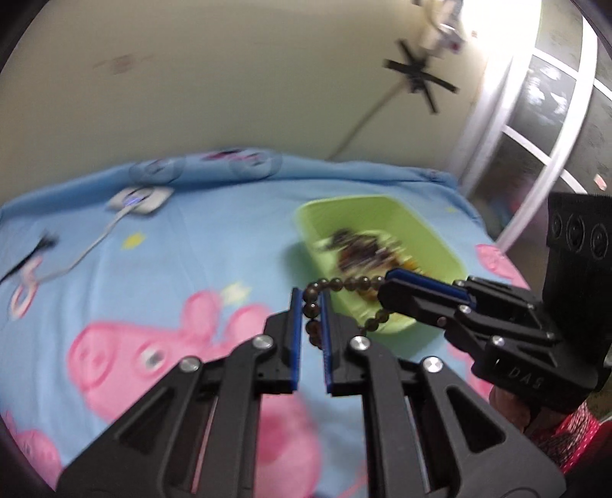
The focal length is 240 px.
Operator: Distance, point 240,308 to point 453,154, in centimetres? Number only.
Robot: 65.2
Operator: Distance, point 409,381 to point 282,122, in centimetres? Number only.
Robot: 37.0
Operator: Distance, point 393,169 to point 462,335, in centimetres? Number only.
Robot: 42.4
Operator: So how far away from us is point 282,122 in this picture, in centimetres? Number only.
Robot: 33.7
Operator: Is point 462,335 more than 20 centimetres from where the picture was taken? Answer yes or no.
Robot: no
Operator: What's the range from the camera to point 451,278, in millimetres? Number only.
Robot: 248
